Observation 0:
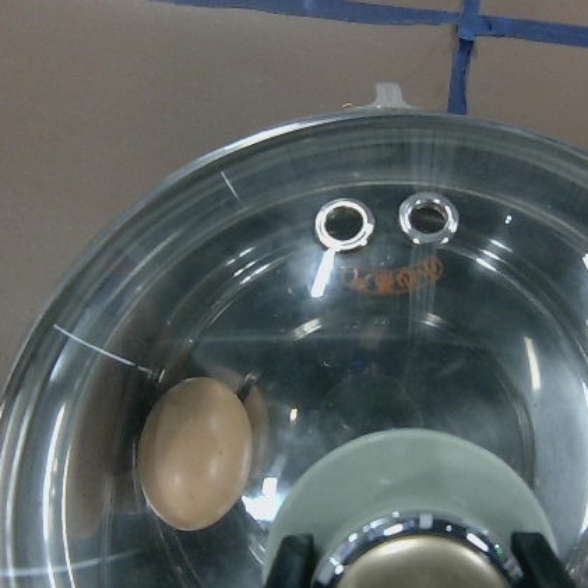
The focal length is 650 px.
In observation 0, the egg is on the left.
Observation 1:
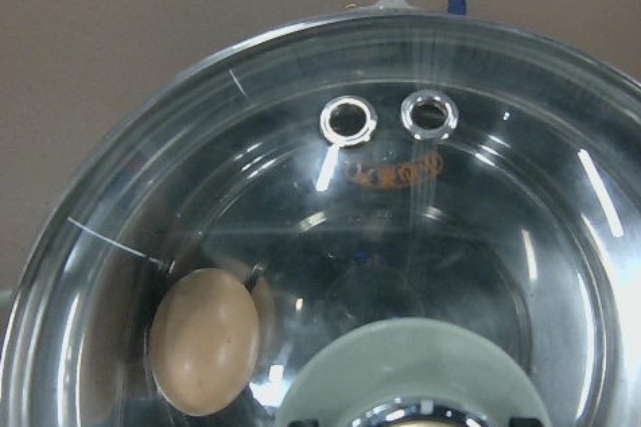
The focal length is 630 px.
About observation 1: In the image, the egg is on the left.
